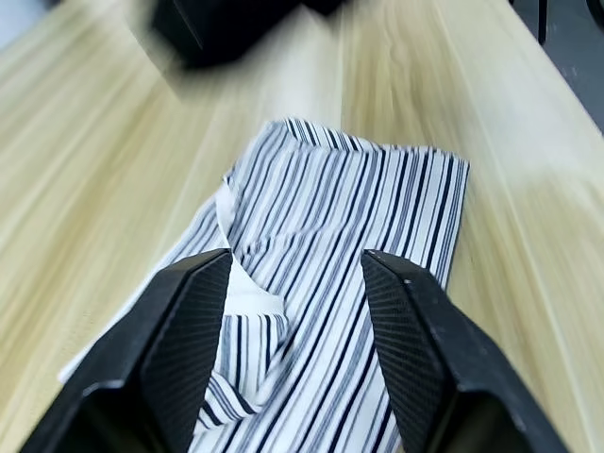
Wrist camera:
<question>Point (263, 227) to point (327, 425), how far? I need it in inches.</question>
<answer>6.4</answer>
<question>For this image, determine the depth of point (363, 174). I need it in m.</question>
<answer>0.278</answer>
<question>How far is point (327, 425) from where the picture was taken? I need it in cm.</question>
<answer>17.4</answer>
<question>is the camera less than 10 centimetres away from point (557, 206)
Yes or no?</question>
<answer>no</answer>
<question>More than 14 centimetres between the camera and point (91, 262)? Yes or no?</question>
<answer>yes</answer>
